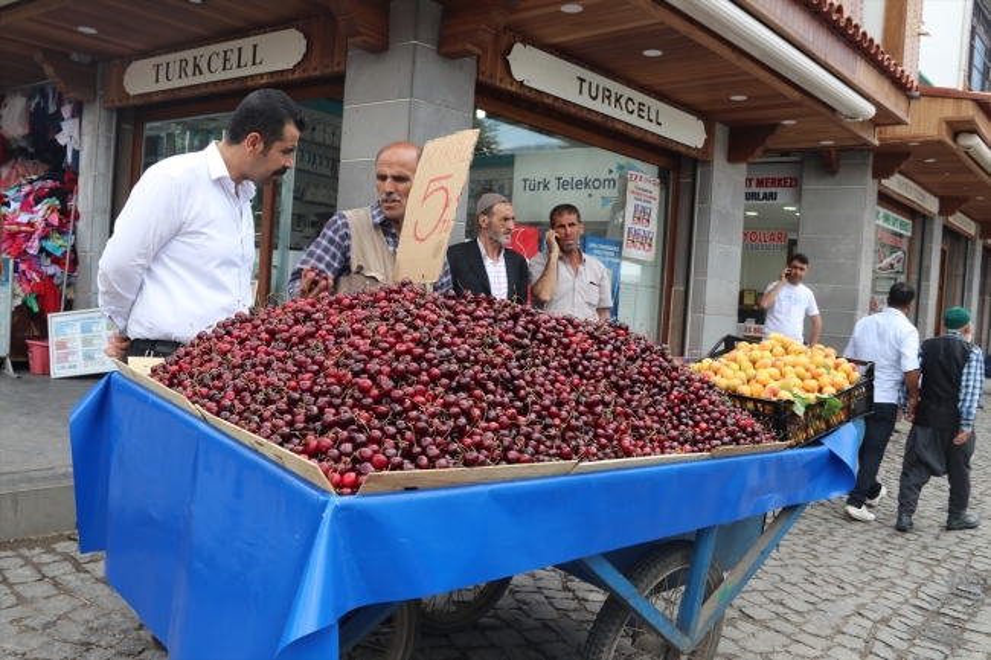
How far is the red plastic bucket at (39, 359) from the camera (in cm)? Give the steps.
Opposite edges: (37, 339), (39, 375)
True span ≈ 35.6 cm
Span in the image = sqrt((39 - 37)^2 + (375 - 339)^2) = 36 px
Focal length ≈ 800 px
Depth = focal length * true span / span in the image = 800 * 35.6 / 36 = 791.1 cm
